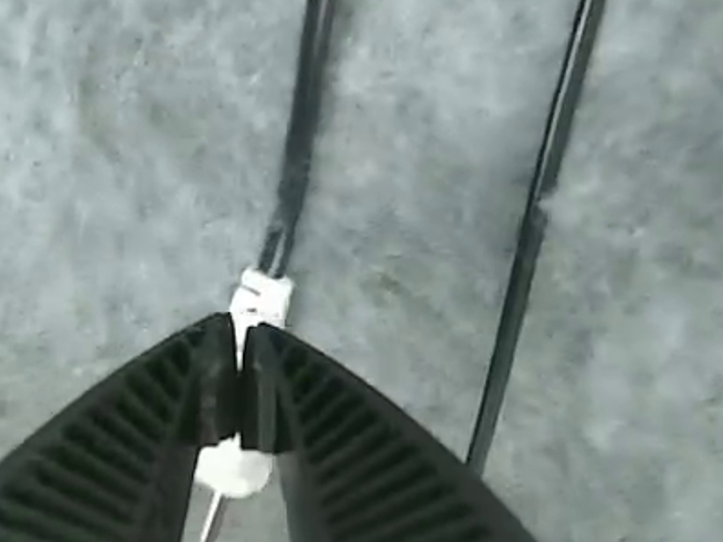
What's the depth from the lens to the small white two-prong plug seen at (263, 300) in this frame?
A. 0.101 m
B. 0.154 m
B. 0.154 m

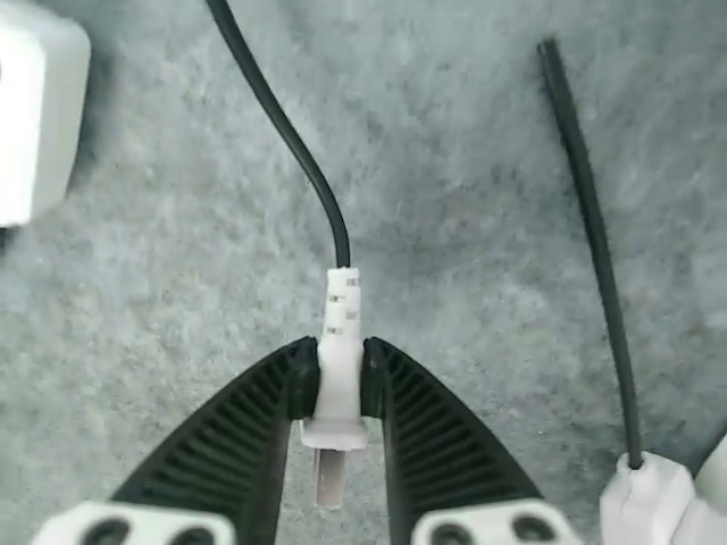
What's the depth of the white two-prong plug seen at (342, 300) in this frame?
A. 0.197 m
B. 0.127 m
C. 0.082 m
B. 0.127 m

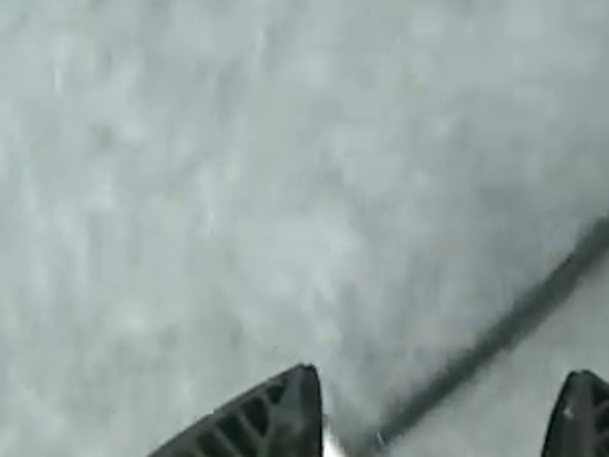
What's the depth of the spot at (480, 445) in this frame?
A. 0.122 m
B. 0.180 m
B. 0.180 m

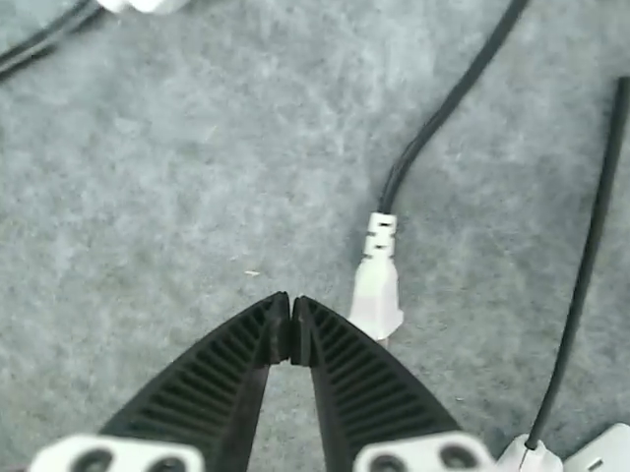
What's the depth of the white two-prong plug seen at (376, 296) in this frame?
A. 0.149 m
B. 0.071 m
A. 0.149 m

